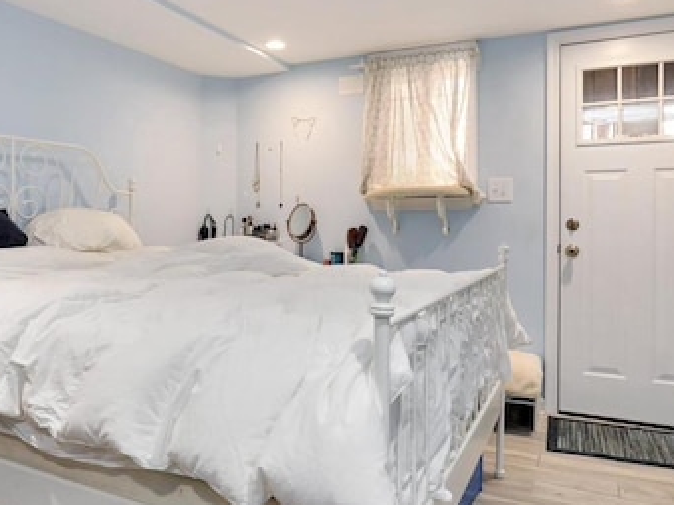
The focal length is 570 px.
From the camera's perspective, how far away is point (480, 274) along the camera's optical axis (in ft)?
7.15

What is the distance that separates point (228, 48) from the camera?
3.44 meters

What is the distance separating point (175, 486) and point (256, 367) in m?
0.39

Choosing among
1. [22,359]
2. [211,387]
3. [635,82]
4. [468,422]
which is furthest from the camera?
[635,82]

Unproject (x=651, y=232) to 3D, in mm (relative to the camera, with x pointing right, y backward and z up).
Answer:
(1687, -3250, 116)

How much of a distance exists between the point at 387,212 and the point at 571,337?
1.29 meters

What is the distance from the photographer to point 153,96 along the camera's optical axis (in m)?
3.66

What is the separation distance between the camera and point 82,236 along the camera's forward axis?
2597mm

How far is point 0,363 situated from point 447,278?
1479 millimetres

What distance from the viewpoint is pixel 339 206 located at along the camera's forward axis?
12.8 ft

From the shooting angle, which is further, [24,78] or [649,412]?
[649,412]

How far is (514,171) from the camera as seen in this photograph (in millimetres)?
3474

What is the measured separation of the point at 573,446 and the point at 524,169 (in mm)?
1525

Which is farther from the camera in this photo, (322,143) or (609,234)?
(322,143)

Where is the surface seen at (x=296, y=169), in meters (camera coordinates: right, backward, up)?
(-0.30, -4.01, 0.59)

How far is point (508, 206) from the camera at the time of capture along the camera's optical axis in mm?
3503

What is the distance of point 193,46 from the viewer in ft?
11.1

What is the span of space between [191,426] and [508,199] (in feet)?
8.93

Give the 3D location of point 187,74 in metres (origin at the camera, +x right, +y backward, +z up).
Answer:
(-1.09, -4.00, 1.29)

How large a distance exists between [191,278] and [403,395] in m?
1.11

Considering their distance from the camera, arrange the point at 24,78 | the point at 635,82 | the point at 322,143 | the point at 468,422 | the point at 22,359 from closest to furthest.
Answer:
the point at 22,359, the point at 468,422, the point at 24,78, the point at 635,82, the point at 322,143

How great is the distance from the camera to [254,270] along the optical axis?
7.87 ft

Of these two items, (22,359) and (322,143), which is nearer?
(22,359)
